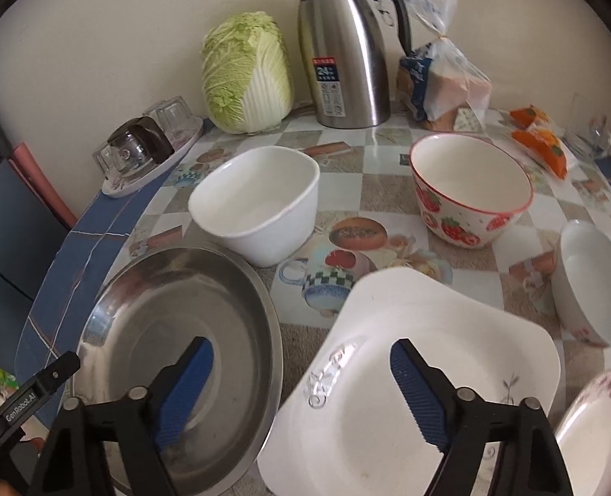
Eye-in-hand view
- camera depth of pixel (x=360, y=116) (centimetres): 35
- distance between pixel (x=239, y=444) and pixel (x=372, y=119) (centimetres): 42
- depth at pixel (x=239, y=444) (centimetres): 14
- lens-to-pixel (x=393, y=311) distance (centimetres): 16
- pixel (x=372, y=119)/pixel (x=434, y=330) farther from lens: pixel (x=372, y=119)
- distance camera to pixel (x=197, y=210) (centimetres): 21
- range to pixel (x=238, y=50) (centimetres): 27
